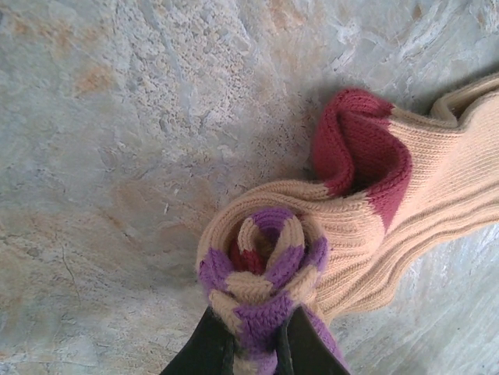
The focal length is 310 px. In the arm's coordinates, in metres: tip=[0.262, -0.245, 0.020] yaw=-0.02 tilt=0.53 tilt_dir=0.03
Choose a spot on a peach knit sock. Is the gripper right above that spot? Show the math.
Peach knit sock: pixel (378, 183)
Going straight down, the gripper lands at: (231, 268)
Error right in the image: about 0.037 m
Error up in the image: about 0.033 m
Image right, in the arm's axes = (cos(yaw), sin(yaw)) = (cos(-0.02), sin(-0.02)) = (1.000, -0.020)
Image up, in the arm's axes = (-sin(yaw), cos(yaw)) = (0.020, 1.000)
Move = error right * image right + error up * image up = 0.037 * (1.000, -0.020) + 0.033 * (0.020, 1.000) = (0.038, 0.032) m
New position = tip + move = (0.262, -0.245) + (0.038, 0.032) = (0.300, -0.213) m
Length of the move = sqrt(0.038^2 + 0.032^2) = 0.050 m
Lined up (within 0.02 m)? 0.050 >= 0.02, so no
